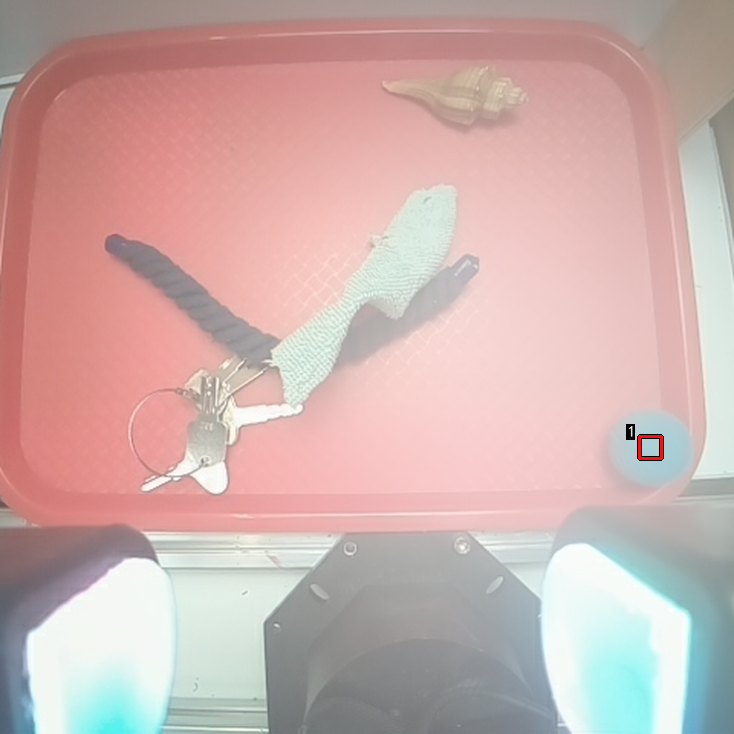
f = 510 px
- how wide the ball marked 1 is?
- around 1.7in
